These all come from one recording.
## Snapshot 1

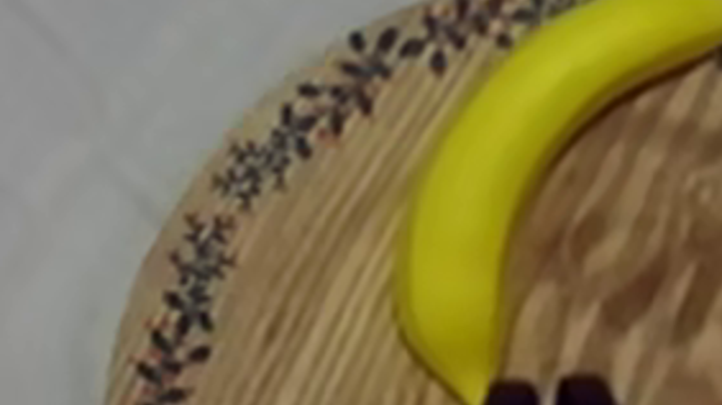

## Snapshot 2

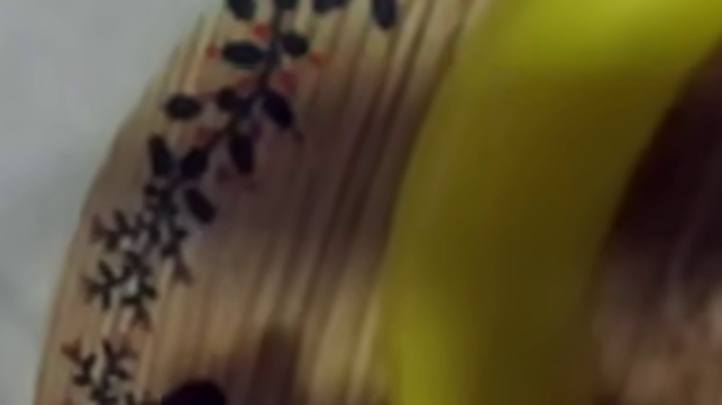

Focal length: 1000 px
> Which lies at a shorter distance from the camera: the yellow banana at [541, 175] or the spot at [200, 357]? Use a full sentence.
The yellow banana at [541, 175] and the spot at [200, 357] differ in depth, and the closer of them is the yellow banana at [541, 175].
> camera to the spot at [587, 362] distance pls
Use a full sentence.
The spot at [587, 362] has a depth from the camera of 185 mm.
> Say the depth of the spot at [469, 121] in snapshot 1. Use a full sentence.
The distance between the lens and the spot at [469, 121] in snapshot 1 is 300 mm.
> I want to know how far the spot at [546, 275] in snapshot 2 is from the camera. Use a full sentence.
Along the camera's viewing axis, the spot at [546, 275] in snapshot 2 is 155 mm out.
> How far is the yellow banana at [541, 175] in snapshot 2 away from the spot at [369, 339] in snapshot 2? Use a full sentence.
Measured in 3D, the distance from the yellow banana at [541, 175] in snapshot 2 to the spot at [369, 339] in snapshot 2 is 59 mm.
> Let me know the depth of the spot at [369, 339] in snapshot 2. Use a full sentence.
The camera's distance to the spot at [369, 339] in snapshot 2 comes out to 193 mm.
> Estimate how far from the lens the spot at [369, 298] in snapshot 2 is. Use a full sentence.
The camera sees the spot at [369, 298] in snapshot 2 at a depth of 192 mm.
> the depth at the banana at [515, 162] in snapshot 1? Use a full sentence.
The banana at [515, 162] in snapshot 1 appears at a camera distance of 297 mm.
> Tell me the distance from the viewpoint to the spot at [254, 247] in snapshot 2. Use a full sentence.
The depth of the spot at [254, 247] in snapshot 2 is 195 mm.
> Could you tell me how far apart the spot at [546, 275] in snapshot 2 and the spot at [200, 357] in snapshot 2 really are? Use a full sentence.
The distance of the spot at [546, 275] in snapshot 2 from the spot at [200, 357] in snapshot 2 is about 79 mm.
